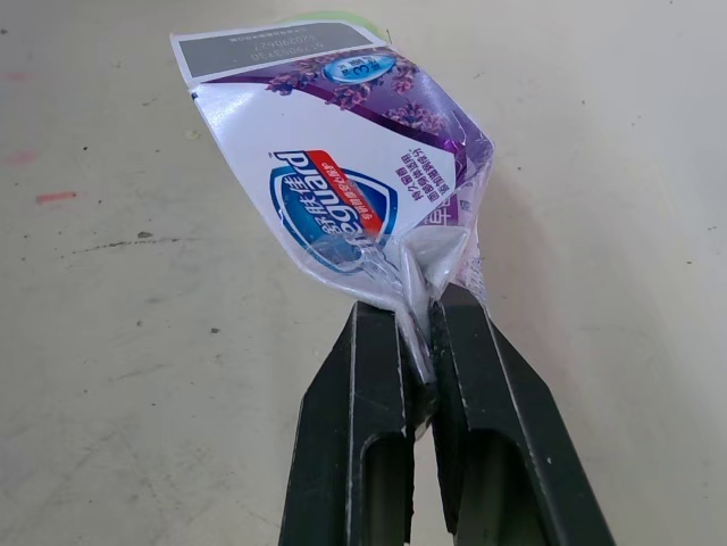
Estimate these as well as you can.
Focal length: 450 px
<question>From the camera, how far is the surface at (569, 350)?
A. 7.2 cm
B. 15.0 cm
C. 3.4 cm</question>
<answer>B. 15.0 cm</answer>
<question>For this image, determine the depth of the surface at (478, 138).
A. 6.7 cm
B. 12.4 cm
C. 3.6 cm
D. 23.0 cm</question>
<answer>B. 12.4 cm</answer>
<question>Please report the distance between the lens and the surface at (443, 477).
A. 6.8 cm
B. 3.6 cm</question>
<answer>A. 6.8 cm</answer>
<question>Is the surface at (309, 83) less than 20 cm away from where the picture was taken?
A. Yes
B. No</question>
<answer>A. Yes</answer>
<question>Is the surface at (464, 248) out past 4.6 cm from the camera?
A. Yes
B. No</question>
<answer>A. Yes</answer>
